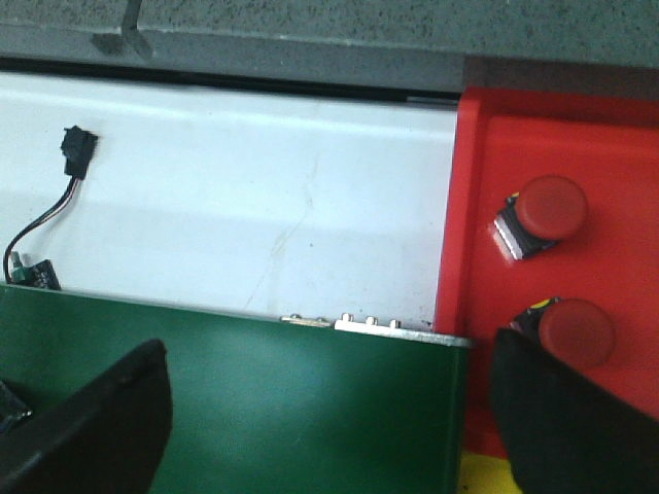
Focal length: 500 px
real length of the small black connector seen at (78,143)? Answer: 1.4in.
